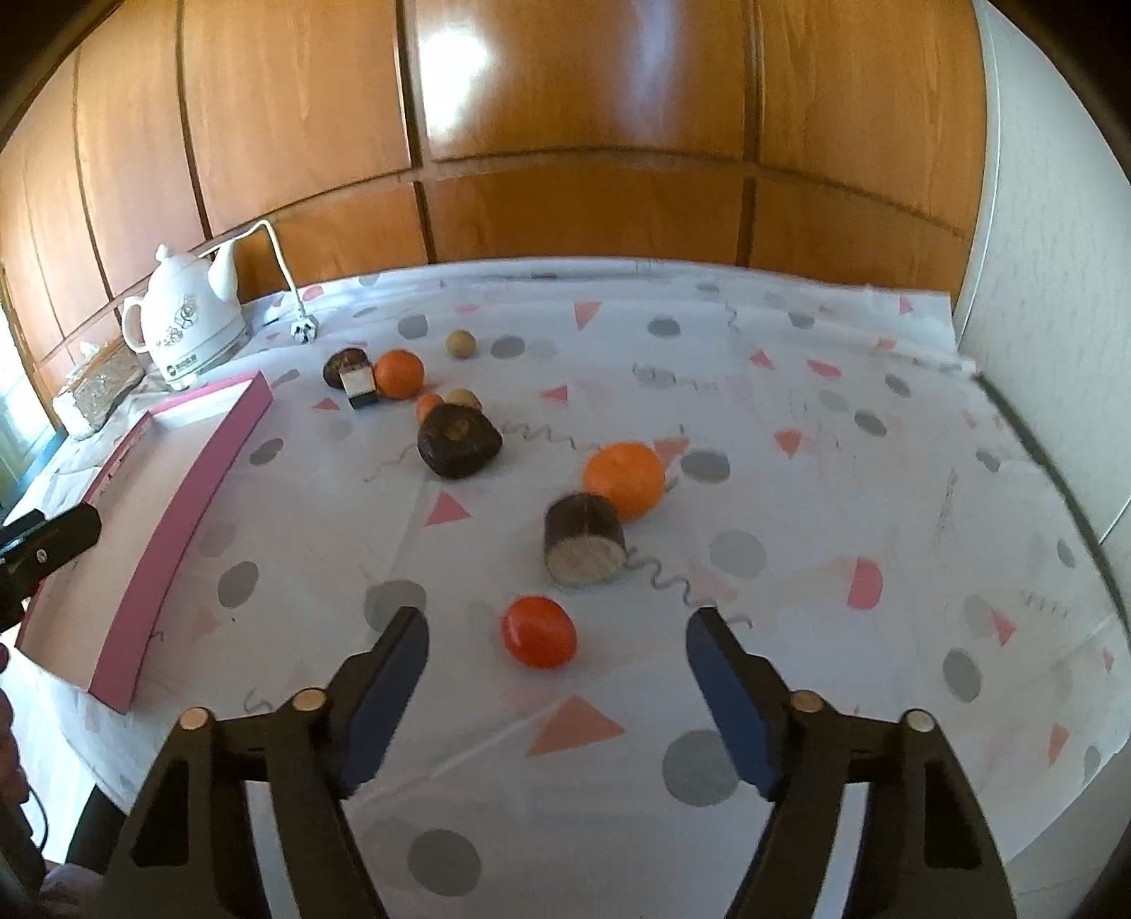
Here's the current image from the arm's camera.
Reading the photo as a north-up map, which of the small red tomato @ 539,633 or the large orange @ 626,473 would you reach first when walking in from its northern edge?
the large orange
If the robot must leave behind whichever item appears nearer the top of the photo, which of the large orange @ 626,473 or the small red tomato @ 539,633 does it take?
the small red tomato
